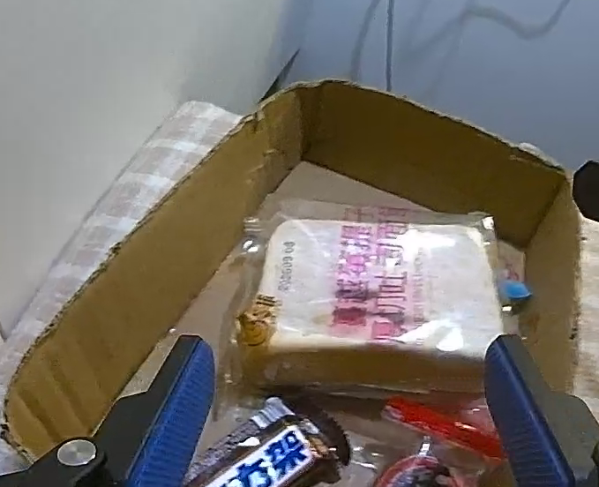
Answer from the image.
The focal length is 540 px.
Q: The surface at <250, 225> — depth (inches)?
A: 10.1 inches
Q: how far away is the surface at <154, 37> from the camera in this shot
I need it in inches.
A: 12.5 inches
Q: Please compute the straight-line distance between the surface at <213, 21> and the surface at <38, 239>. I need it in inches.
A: 9.3 inches
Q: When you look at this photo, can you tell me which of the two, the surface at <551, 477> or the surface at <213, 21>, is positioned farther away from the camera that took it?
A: The surface at <213, 21>
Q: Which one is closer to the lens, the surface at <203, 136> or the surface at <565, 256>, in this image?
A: The surface at <565, 256>
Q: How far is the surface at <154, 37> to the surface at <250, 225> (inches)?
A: 5.9 inches
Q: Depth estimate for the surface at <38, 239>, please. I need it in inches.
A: 10.2 inches
